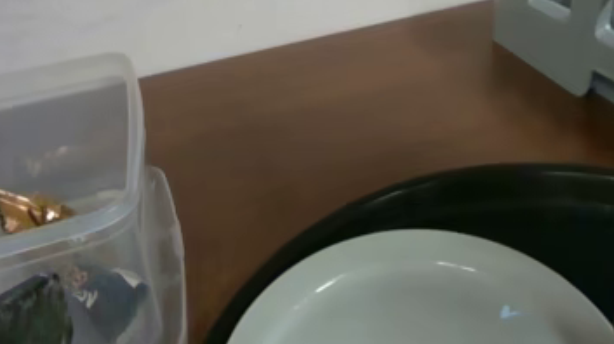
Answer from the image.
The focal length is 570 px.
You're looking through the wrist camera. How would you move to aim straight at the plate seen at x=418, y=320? Centering the claw on the plate means moving it 3.8 centimeters right and 16.4 centimeters down.
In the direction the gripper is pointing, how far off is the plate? Counting only the direction the gripper points, the plate is ahead of the jaw tips by 14.7 centimeters.
